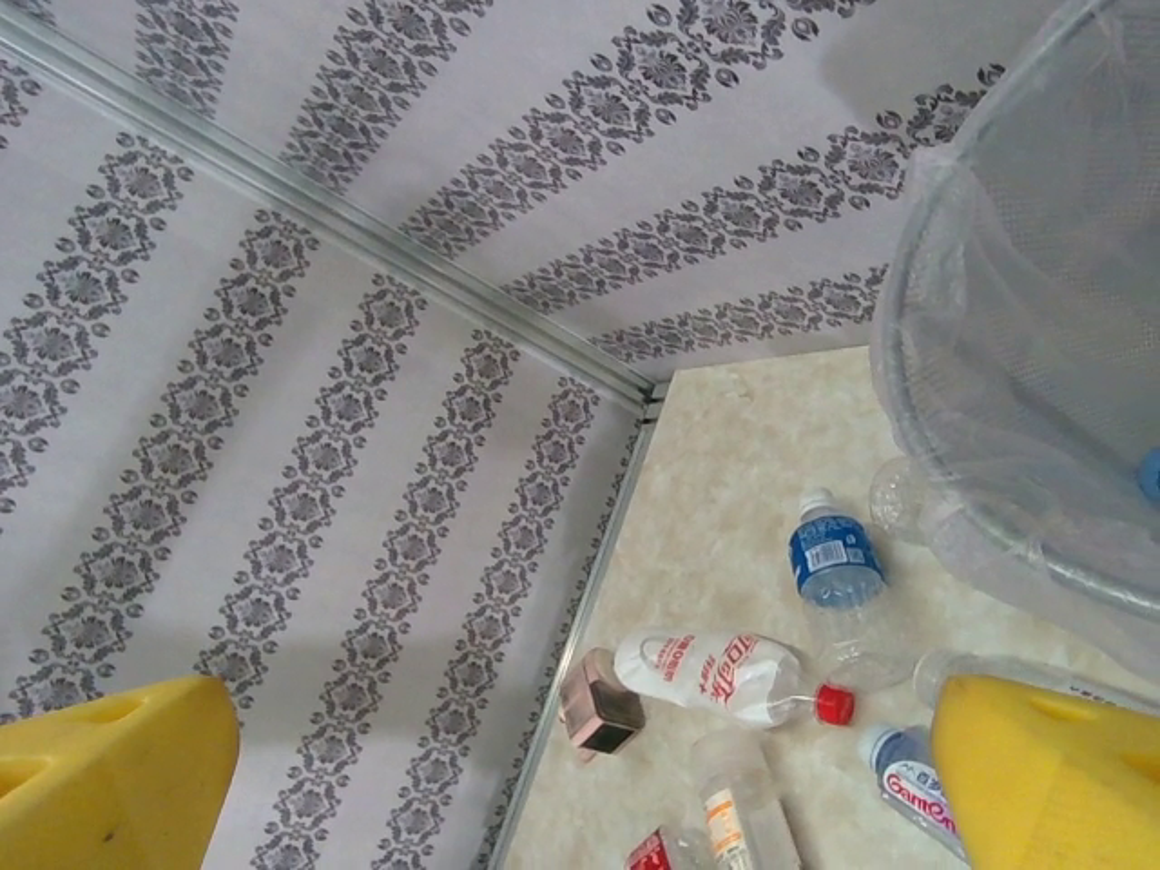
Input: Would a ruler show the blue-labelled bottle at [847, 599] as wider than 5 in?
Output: no
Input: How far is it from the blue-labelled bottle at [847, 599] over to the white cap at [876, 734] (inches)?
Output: 3.6 in
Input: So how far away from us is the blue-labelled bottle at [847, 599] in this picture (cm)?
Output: 51.5 cm
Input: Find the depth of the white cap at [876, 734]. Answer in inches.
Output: 18.5 in
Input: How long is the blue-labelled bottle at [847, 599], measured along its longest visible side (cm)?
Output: 15.8 cm
